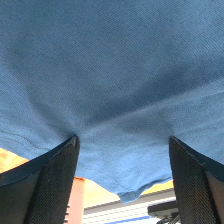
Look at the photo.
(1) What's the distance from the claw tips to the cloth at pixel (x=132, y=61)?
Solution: ~6.9 cm.
